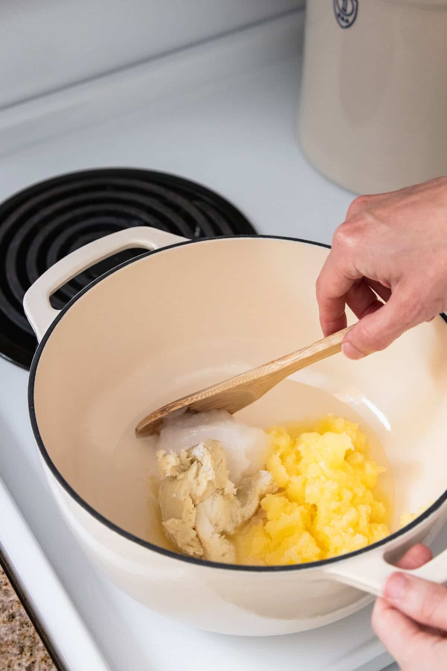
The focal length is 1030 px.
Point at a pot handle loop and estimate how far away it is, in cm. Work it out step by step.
Pixel: (81, 264)
Edges: (23, 308), (156, 229)
Span in pixels = √((156 − 23)² + (308 − 229)²) = 155 px
True span ≈ 10.3 cm
Depth = focal length × true span / span in pixels = 1030 × 10.3 / 155 = 68.4 cm
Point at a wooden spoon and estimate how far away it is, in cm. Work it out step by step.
Pixel: (244, 385)
Edges: (135, 431), (348, 328)
Span in pixels = √((348 − 135)² + (431 − 328)²) = 237 px
True span ≈ 15.8 cm
Depth = focal length × true span / span in pixels = 1030 × 15.8 / 237 = 68.7 cm
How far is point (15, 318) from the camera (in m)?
0.76
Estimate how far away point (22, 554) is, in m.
0.63
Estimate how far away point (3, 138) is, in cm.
88.5
